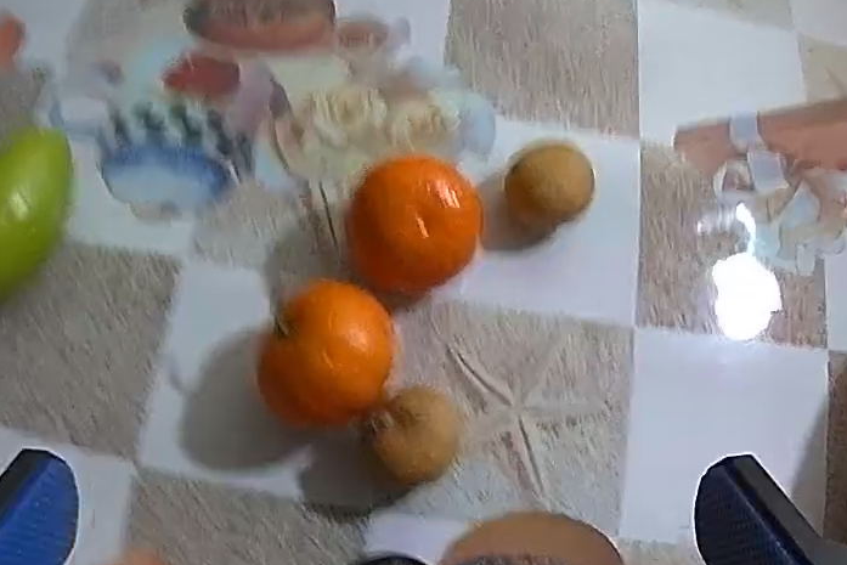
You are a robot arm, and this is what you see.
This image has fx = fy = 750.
> how wide the small brown fruit located at 417,425 is?
(a) 0.5 inches (b) 0.9 inches
b
> Can you tell how far the small brown fruit located at 417,425 is from the camera?
(a) 3.5 inches (b) 1.7 inches (c) 6.8 inches
c
